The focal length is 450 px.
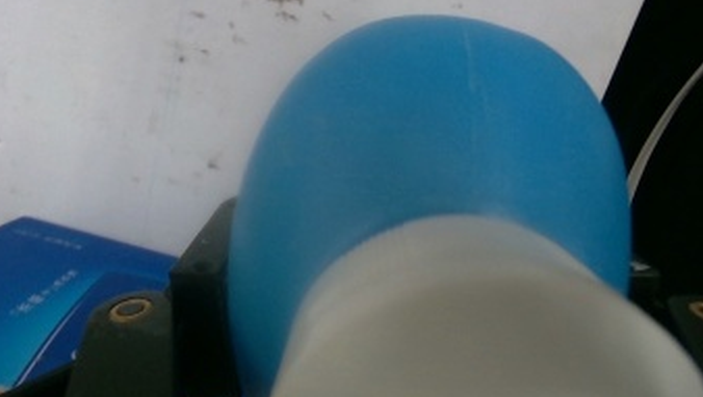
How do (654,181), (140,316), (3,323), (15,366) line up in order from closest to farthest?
(140,316) → (15,366) → (3,323) → (654,181)

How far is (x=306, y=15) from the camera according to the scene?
0.30 m

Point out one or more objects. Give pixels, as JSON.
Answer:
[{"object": "blue bottle", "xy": [435, 181]}]

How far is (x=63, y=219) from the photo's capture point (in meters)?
0.34

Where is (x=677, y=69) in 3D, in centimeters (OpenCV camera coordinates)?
(26.9, -10.7, 37.2)

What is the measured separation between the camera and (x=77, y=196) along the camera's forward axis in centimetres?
33.1

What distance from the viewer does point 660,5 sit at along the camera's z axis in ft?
1.14

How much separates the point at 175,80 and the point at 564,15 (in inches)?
10.70

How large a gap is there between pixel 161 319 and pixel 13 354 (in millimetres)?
183

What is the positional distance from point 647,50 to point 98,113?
1.386 ft

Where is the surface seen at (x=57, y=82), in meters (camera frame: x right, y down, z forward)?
(-0.205, -0.081, 0.308)

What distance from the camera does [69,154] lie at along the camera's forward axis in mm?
323

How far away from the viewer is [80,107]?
12.35 inches

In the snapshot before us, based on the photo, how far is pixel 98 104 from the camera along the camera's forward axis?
1.028ft

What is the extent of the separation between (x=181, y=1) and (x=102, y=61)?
0.07 metres

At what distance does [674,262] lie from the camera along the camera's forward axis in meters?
0.41

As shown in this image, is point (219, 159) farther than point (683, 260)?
No
